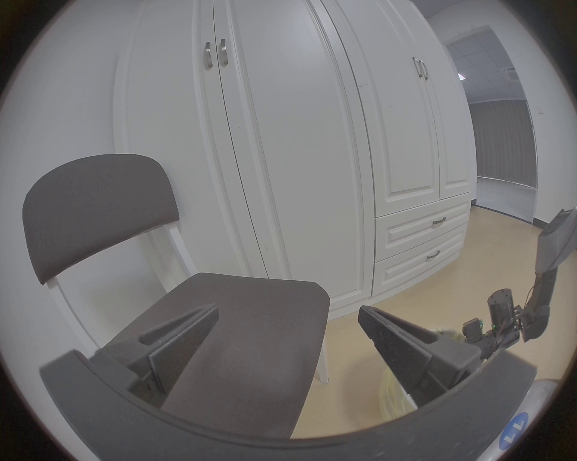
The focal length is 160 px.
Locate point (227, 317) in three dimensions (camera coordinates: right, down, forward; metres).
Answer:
(-0.098, 0.142, 0.225)

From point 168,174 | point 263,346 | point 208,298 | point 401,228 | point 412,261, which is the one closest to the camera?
point 263,346

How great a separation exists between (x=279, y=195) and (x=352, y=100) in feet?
1.209

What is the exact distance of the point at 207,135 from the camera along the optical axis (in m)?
0.344

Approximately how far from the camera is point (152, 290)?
1.844 ft

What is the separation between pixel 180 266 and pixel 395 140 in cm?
83.5

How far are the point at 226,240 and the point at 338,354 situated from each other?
1.900 ft

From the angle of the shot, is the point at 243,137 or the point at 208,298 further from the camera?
the point at 243,137

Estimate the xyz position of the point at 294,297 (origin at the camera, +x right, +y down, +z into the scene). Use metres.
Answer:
(0.012, 0.112, 0.248)

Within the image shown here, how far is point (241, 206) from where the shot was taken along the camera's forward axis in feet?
1.371

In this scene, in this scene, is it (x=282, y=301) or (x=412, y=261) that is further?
(x=412, y=261)

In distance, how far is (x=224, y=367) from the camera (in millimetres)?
143

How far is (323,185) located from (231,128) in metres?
0.298

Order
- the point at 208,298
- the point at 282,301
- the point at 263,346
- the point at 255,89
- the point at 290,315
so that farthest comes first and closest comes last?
the point at 255,89 → the point at 208,298 → the point at 282,301 → the point at 290,315 → the point at 263,346

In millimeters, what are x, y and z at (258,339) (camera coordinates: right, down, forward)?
(-39, 146, 180)

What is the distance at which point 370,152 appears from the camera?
1.376ft

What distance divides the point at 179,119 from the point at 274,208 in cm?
37.3

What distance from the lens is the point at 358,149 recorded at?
41.3cm

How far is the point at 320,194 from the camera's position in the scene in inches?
17.33

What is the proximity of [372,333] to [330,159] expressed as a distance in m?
0.437

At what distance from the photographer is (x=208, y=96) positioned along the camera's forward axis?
1.008 feet

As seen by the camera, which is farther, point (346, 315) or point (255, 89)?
point (346, 315)

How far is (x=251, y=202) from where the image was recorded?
1.373 feet
